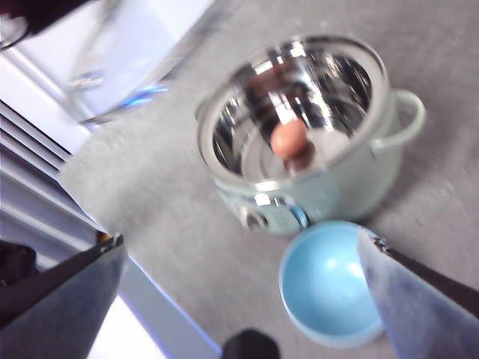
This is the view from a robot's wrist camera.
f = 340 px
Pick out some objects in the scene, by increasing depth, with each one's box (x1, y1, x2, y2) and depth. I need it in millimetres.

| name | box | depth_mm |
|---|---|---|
| light blue bowl | [279, 221, 382, 348] | 383 |
| brown egg | [271, 120, 308, 159] | 440 |

